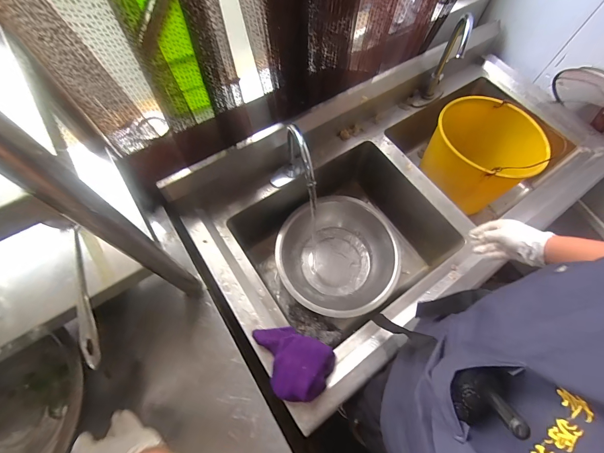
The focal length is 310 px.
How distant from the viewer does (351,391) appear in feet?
2.11

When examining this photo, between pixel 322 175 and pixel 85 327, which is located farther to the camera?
pixel 322 175

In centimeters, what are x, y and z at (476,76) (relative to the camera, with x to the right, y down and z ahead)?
(63.1, -54.3, 105.2)

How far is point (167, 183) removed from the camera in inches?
27.53

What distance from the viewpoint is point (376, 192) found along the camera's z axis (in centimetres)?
104.1

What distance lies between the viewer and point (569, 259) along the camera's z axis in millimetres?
521

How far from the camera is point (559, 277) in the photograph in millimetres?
324

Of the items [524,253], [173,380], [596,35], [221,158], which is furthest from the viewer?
[596,35]

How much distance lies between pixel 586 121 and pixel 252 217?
1091mm

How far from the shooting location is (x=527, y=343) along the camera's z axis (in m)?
0.27

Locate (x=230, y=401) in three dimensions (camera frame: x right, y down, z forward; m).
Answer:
(-0.142, 0.345, 0.633)

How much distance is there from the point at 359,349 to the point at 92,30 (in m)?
0.72

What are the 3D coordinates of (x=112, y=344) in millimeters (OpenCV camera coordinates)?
(-399, 247, 676)

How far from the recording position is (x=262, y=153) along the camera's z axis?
793mm

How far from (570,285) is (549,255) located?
301 mm

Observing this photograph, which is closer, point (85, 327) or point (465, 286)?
point (85, 327)

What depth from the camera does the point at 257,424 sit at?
0.62 metres

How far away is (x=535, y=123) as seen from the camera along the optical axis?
0.94 metres

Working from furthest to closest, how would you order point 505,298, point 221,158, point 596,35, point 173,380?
point 596,35 > point 221,158 > point 173,380 > point 505,298

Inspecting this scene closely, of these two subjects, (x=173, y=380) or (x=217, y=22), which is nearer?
(x=217, y=22)

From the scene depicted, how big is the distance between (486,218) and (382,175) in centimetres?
43.2

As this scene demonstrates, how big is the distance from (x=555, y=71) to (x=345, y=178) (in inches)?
30.52

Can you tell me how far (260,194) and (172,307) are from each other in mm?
360
